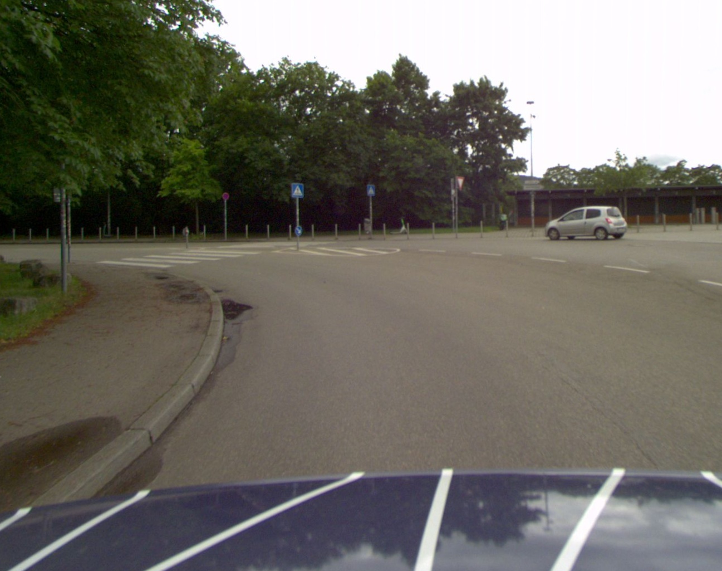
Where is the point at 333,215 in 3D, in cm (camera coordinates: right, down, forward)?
(-206, -618, 4499)

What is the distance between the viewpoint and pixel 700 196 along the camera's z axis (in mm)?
39058

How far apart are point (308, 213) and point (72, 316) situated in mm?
36453

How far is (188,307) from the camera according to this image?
1040 centimetres

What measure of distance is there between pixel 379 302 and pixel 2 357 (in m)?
5.48

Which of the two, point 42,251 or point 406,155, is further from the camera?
point 406,155

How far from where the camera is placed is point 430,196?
37934mm

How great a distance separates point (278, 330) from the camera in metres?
8.41

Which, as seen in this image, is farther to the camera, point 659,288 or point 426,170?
point 426,170

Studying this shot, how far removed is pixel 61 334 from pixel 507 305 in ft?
21.8

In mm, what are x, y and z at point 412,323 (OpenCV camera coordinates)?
(846, 570, 7931)

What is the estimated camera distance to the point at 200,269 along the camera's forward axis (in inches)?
742

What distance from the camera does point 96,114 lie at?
34.9 feet

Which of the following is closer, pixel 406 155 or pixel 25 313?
pixel 25 313

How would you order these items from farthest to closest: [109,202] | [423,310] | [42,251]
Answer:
[109,202]
[42,251]
[423,310]

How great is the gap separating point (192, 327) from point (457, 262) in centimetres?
905

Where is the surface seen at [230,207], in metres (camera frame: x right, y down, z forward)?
(-10.95, -6.96, 46.45)

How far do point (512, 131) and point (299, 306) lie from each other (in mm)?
34613

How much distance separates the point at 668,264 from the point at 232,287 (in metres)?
11.1

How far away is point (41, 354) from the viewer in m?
7.14

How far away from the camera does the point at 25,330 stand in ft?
26.7

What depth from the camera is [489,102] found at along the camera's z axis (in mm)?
39014

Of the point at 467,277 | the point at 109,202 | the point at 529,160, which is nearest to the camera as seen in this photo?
the point at 467,277
